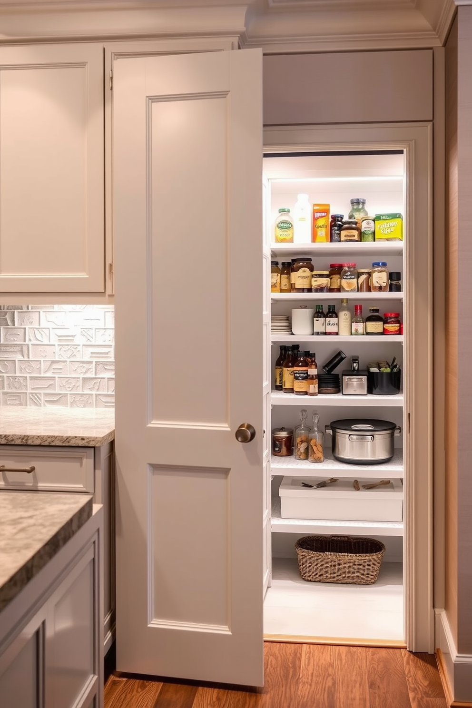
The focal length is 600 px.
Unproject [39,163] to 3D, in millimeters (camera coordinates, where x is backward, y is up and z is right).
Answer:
(-2309, 732, -756)

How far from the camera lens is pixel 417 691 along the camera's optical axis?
7.04 feet

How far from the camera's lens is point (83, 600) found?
1.22 metres

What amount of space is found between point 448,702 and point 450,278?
4.92 ft

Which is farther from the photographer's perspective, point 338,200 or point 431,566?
point 338,200

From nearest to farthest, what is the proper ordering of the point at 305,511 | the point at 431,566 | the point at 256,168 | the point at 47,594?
the point at 47,594
the point at 256,168
the point at 431,566
the point at 305,511

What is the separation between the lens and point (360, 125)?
2383 millimetres

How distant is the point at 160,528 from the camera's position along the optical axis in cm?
217

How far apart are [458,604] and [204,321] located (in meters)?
1.32

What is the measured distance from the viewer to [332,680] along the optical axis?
2.22 metres

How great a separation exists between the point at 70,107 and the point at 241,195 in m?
0.80

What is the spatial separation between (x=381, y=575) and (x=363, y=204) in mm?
1993

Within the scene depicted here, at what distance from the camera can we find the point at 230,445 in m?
2.08

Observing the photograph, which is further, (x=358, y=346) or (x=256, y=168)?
(x=358, y=346)

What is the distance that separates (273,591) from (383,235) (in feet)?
6.23

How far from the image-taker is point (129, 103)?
2.12m

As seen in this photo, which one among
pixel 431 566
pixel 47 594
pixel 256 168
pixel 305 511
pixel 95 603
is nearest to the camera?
pixel 47 594

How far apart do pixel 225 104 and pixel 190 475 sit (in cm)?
129

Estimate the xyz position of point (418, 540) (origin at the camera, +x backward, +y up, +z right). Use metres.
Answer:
(-2.41, -0.75, 0.73)

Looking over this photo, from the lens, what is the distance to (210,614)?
2133 millimetres

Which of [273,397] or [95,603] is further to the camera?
[273,397]

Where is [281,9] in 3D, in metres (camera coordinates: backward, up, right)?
(-2.30, 1.33, 0.17)

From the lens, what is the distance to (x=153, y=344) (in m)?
2.15
